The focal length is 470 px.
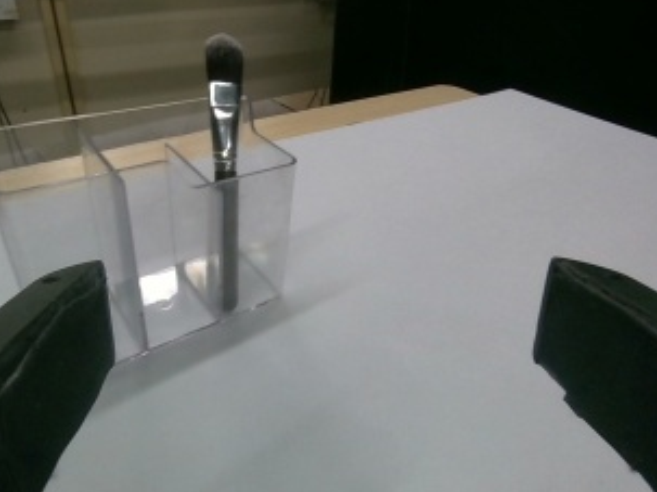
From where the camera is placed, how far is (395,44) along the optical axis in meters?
1.49

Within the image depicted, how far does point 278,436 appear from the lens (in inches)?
7.86

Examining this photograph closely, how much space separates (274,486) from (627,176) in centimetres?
44.4

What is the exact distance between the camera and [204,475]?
18.0 centimetres

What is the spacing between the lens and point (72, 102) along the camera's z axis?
1.29 metres

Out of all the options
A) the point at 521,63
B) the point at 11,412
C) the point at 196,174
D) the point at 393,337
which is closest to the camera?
the point at 11,412

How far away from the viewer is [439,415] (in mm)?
221

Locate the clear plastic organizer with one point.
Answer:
[133, 235]

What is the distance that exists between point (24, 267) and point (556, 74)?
1.22 m

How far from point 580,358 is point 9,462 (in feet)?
0.30

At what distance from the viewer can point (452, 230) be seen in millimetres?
355

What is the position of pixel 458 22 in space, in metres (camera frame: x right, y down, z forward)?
(0.348, -0.604, 1.315)

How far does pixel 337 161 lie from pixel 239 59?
0.20m

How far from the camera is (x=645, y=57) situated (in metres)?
0.97

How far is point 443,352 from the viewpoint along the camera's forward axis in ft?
0.83

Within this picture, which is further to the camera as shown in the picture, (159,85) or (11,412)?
(159,85)

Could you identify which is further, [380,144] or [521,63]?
[521,63]

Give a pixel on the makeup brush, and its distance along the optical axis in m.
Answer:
(224,161), 0.239 m

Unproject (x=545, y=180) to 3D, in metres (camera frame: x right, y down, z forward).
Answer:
(0.192, -0.058, 0.442)
